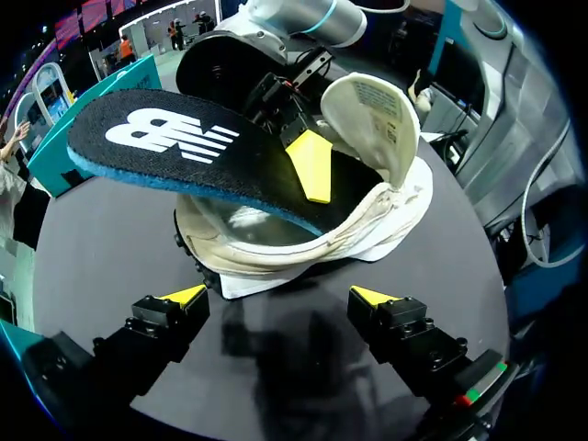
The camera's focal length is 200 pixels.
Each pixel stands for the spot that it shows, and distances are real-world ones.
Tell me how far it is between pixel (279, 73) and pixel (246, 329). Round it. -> roughly 0.23 metres
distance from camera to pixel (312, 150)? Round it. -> Pixel (312, 150) sits about 0.10 metres away.
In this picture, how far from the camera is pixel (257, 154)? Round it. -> Estimated at 0.09 metres.
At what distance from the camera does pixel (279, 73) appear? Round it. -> Roughly 0.13 metres from the viewpoint.
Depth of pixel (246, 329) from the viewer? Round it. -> It's roughly 0.16 metres from the lens.
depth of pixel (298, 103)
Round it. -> Approximately 0.12 metres.
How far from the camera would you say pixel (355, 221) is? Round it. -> 0.11 metres.
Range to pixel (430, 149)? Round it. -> Looks like 0.30 metres.
